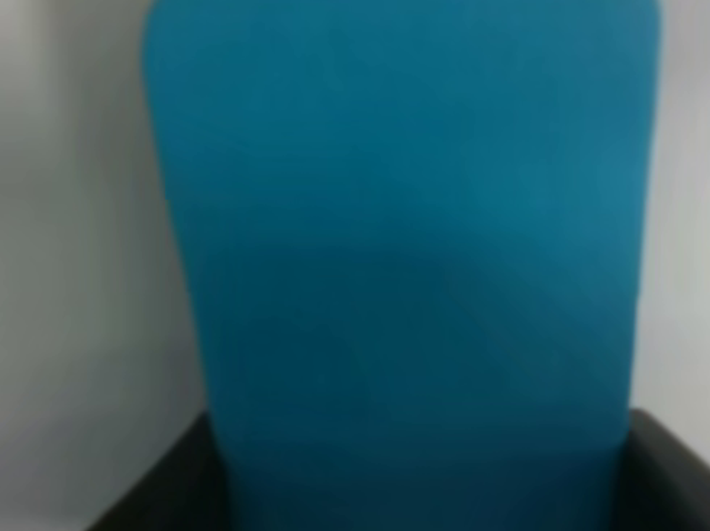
* **larger camera distance pixel [494, 197] or pixel [60, 405]:** pixel [60, 405]
* **larger camera distance pixel [173, 272] or pixel [170, 65]:** pixel [173, 272]
* **true distance pixel [60, 405] to pixel [170, 65]:** 2 inches
